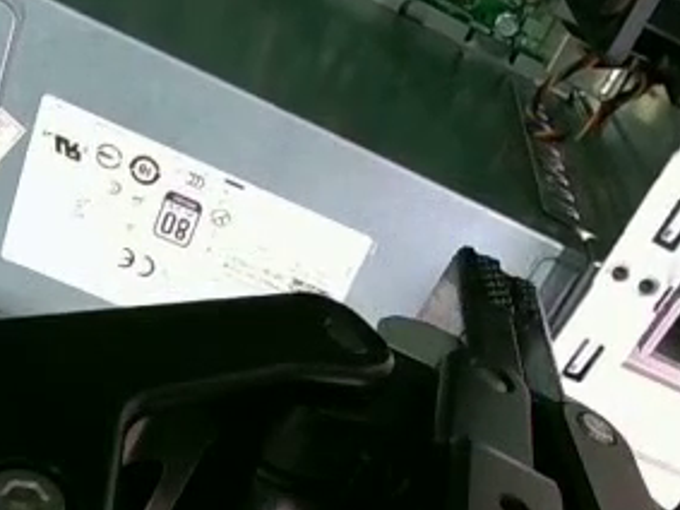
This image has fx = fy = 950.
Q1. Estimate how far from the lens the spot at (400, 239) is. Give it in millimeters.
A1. about 219 millimeters

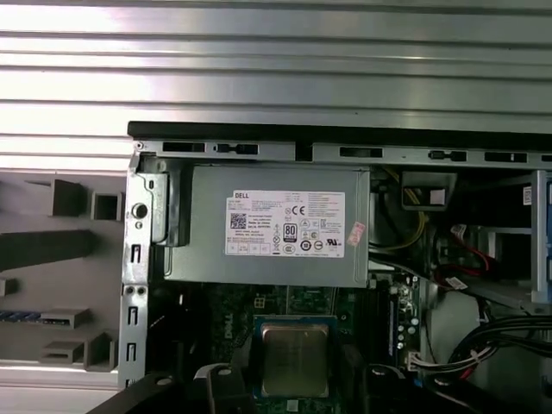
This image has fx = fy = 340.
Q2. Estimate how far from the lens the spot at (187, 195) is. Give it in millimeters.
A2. about 222 millimeters

